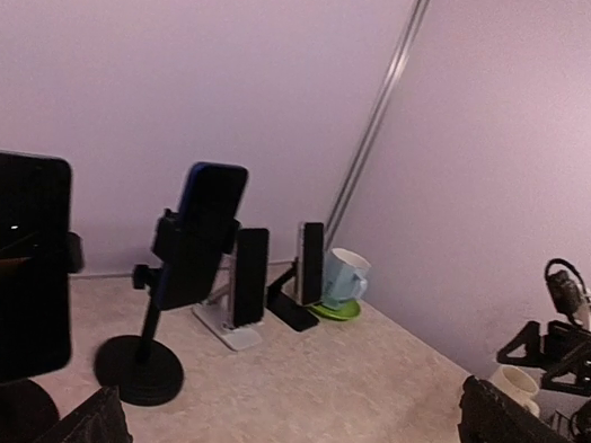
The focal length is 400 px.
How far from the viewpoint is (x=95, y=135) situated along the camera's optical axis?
0.518 metres

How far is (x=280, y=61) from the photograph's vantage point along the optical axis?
27.44 inches

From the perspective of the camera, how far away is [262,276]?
597 millimetres

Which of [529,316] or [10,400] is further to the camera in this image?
[529,316]

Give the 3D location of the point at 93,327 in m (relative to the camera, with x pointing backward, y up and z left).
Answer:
(-0.475, -0.144, 0.271)

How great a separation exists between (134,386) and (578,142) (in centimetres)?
90.1

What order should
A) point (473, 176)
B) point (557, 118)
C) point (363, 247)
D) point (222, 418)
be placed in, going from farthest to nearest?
point (363, 247) → point (473, 176) → point (557, 118) → point (222, 418)

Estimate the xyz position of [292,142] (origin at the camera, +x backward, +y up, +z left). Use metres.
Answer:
(-0.824, 0.165, 0.006)

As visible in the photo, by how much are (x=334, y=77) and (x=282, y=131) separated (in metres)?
0.174

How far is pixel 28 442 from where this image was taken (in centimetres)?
26.6

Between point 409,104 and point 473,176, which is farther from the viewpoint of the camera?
point 409,104

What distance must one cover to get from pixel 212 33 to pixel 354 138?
19.47 inches

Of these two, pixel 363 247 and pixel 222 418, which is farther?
pixel 363 247

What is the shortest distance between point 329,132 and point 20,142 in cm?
64.7

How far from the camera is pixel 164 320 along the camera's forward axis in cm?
56.3

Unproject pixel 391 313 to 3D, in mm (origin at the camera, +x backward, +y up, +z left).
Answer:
(-966, -233, -243)

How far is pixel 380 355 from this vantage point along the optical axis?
0.708m

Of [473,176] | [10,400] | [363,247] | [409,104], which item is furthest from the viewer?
[363,247]

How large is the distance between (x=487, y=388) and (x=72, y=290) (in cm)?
58.6

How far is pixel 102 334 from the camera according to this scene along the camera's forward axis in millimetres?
473

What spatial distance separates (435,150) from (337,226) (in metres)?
0.331

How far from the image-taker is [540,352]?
0.452 m

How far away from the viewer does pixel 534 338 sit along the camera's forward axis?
456 mm
